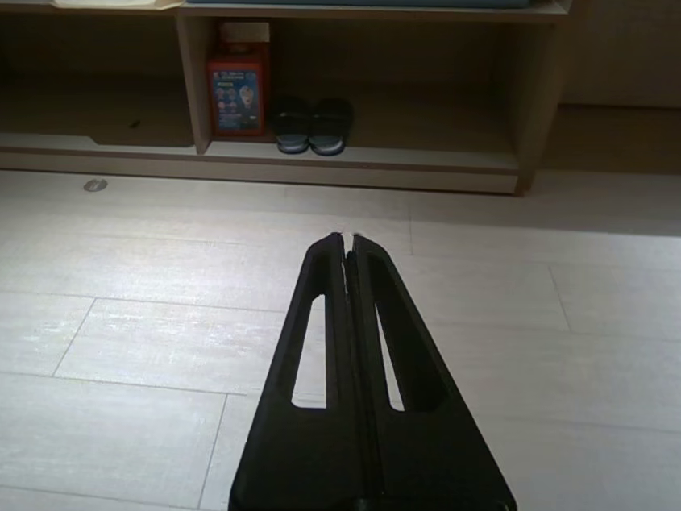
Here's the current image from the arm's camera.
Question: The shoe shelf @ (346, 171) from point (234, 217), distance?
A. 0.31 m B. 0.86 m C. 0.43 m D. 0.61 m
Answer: A

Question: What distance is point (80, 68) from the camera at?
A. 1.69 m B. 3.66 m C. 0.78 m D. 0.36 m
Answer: A

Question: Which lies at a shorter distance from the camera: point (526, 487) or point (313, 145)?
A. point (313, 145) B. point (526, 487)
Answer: B

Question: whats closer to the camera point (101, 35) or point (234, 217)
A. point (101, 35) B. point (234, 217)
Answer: B

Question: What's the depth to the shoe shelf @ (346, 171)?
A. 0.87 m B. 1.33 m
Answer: B

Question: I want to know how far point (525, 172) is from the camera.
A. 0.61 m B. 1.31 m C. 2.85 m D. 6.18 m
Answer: B

